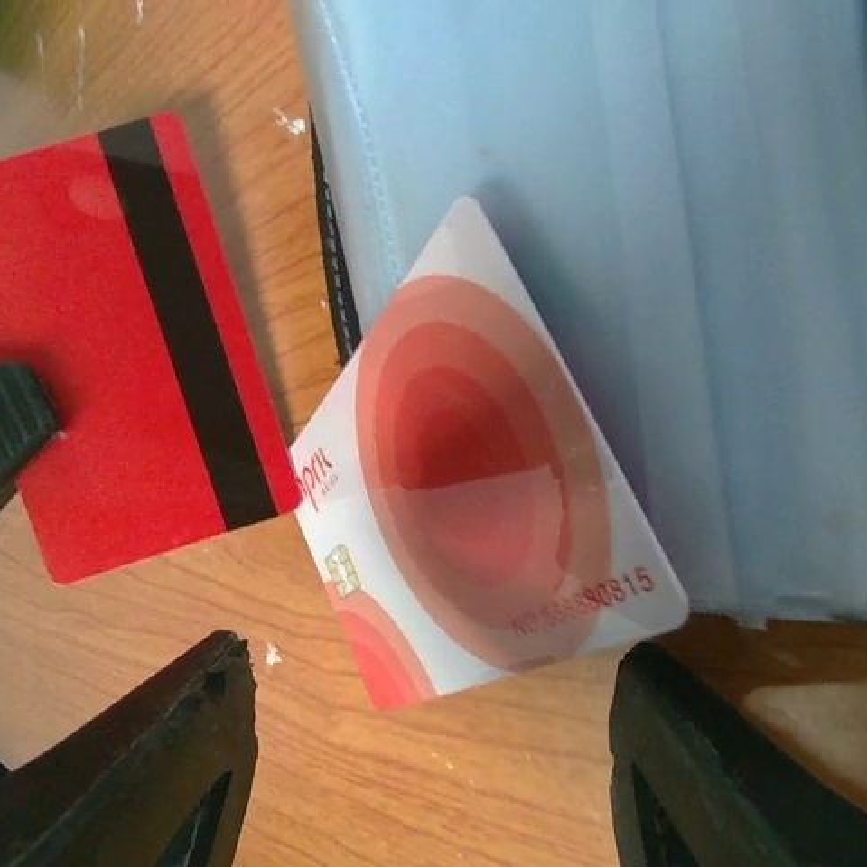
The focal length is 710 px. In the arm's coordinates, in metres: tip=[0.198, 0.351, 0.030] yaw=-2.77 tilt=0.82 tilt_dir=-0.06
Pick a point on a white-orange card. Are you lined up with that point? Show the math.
White-orange card: pixel (481, 540)
Going straight down, the gripper lands at: (484, 649)
Error right in the picture ≈ 0.001 m
Error up in the picture ≈ 0.017 m
Picture right, in the arm's axes = (cos(yaw), sin(yaw)) = (cos(-2.77), sin(-2.77)) = (-0.932, -0.363)
Picture up, in the arm's axes = (-sin(yaw), cos(yaw)) = (0.363, -0.932)
Move = error right · picture right + error up · picture up = 0.001 · (-0.932, -0.363) + 0.017 · (0.363, -0.932) = (0.005, -0.016) m
New position = tip + move = (0.198, 0.351) + (0.005, -0.016) = (0.203, 0.335) m
Length of the move = √(0.005² + (-0.016)²) = 0.017 m
Lined up (within 0.02 m)? 0.017 < 0.02, so yes
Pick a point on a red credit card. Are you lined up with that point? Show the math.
Red credit card: pixel (80, 248)
Going straight down, the gripper lands at: (484, 649)
Error right in the picture ≈ -0.089 m
Error up in the picture ≈ 0.061 m
Picture right, in the arm's axes = (cos(yaw), sin(yaw)) = (cos(-2.77), sin(-2.77)) = (-0.932, -0.363)
Picture up, in the arm's axes = (-sin(yaw), cos(yaw)) = (0.363, -0.932)
Move = error right · picture right + error up · picture up = -0.089 · (-0.932, -0.363) + 0.061 · (0.363, -0.932) = (0.105, -0.025) m
New position = tip + move = (0.198, 0.351) + (0.105, -0.025) = (0.303, 0.326) m
Length of the move = √(0.105² + (-0.025)²) = 0.108 m
Lined up (within 0.02 m)? 0.108 ≥ 0.02, so no
